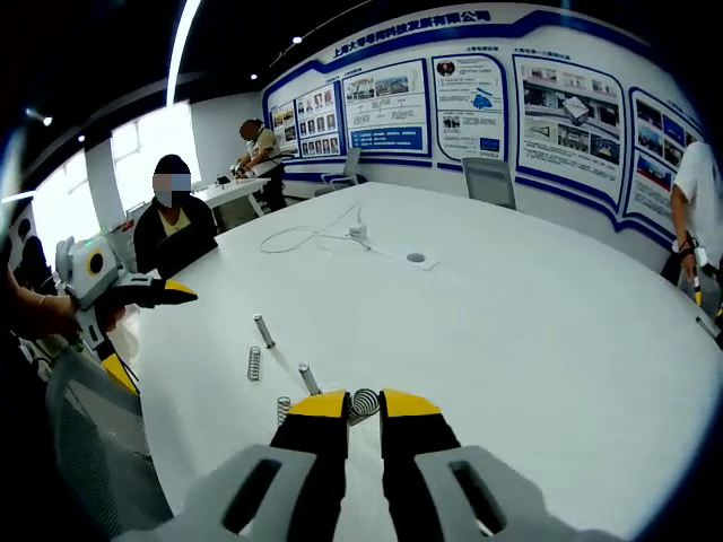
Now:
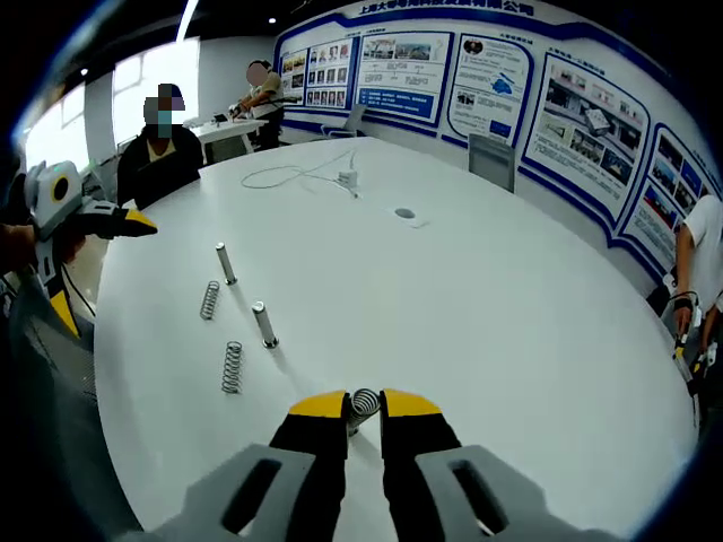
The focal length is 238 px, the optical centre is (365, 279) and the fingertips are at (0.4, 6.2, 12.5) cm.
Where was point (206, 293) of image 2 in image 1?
[249, 357]
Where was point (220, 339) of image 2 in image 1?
[270, 396]
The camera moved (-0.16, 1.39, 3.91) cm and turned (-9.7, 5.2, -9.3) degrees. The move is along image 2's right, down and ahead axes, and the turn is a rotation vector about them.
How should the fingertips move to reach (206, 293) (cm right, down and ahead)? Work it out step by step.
Same point in image 1: (249, 357)
Lens distortion: too large to triangulate
Estimated depth ≈ 24.9 cm
Right of the camera ≈ -19.9 cm
Down from the camera ≈ 1.7 cm
From the fingertips = (right, down, depth) - fingertips = (-19.9, 1.7, 24.9) - (0.4, 6.2, 12.5) = (-20.3, -4.5, 12.4) cm
If I closed now, would that point be between the fingertips? no
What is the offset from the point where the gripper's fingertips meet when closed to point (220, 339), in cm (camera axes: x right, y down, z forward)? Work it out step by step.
Same point in image 1: (270, 396)
Lens distortion: too large to triangulate
Estimated depth ≈ 21.6 cm
Right of the camera ≈ -15.6 cm
Down from the camera ≈ 6.5 cm
From the fingertips = (right, down, depth) - fingertips = (-15.6, 6.5, 21.6) - (0.4, 6.2, 12.5) = (-16.0, 0.3, 9.1) cm
If I closed now, would that point be between the fingertips? no
